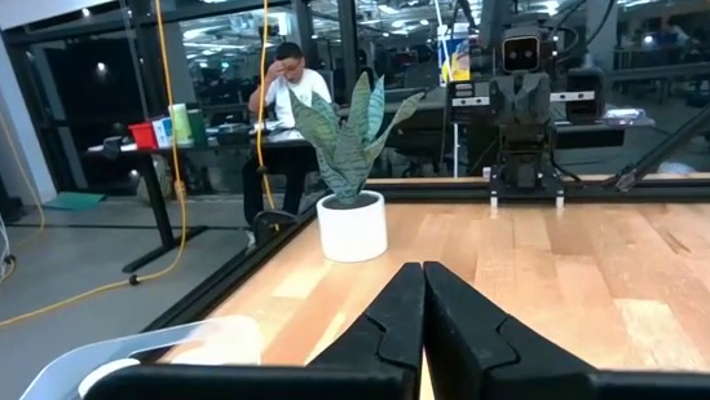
Calculate the distance from the point at (225,218) to the point at (230,91). Report lengths in m.
Approximately 1.06 m.
Calculate the distance from the point at (189,222) to the point at (217,131). Report lengths in m.
Approximately 1.36 m.
Calculate the distance from the point at (179,13) to the point at (48,290). Report lengths in m.
Approximately 2.31 m.
What's the range from the camera to the point at (679,87), in m?
The point at (679,87) sits about 2.97 m away.
